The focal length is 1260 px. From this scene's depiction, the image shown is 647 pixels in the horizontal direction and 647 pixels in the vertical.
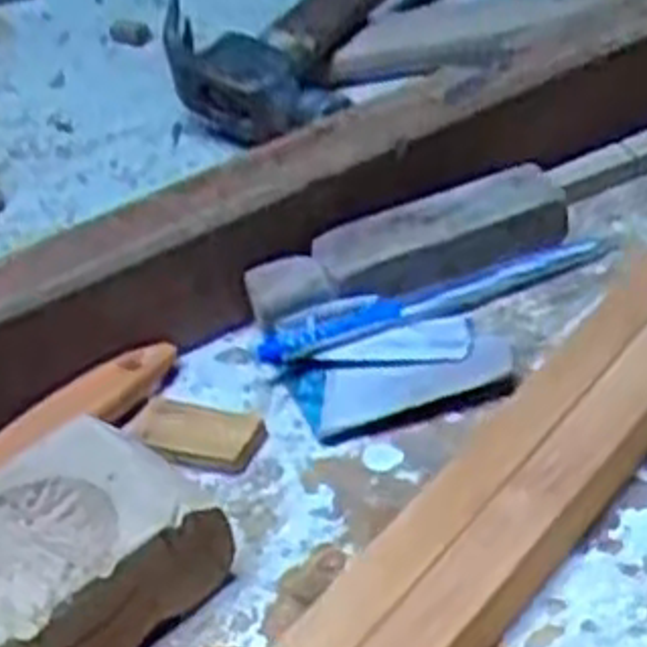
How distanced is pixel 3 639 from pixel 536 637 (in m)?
0.138

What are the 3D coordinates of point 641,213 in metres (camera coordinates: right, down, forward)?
(0.122, -0.042, 0.482)

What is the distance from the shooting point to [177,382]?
0.454 m

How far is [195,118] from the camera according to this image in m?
0.587

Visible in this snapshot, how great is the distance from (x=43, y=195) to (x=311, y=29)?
0.461 ft

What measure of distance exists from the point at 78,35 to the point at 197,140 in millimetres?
167

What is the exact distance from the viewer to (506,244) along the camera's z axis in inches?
17.91

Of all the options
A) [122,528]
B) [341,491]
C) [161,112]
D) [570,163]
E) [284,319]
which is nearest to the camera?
[122,528]

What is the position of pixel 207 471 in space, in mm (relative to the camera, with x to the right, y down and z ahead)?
(-37, 47, 404)

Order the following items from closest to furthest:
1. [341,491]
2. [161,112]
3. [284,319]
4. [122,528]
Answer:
1. [122,528]
2. [341,491]
3. [284,319]
4. [161,112]

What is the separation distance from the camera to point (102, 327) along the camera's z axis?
43.8 cm

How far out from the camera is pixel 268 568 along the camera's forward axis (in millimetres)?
370

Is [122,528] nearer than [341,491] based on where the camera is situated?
Yes

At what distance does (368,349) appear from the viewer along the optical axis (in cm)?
43.3

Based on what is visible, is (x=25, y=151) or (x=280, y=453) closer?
(x=280, y=453)

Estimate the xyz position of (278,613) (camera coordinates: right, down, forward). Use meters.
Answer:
(-0.013, 0.082, 0.354)

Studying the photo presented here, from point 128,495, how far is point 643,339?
164 millimetres

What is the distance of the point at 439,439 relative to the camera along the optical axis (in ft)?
1.319

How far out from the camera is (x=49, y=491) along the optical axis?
360 mm

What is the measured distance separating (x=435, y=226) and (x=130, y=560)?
0.177 metres

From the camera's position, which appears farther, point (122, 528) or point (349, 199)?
point (349, 199)

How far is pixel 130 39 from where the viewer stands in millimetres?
691

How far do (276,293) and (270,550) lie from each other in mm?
104
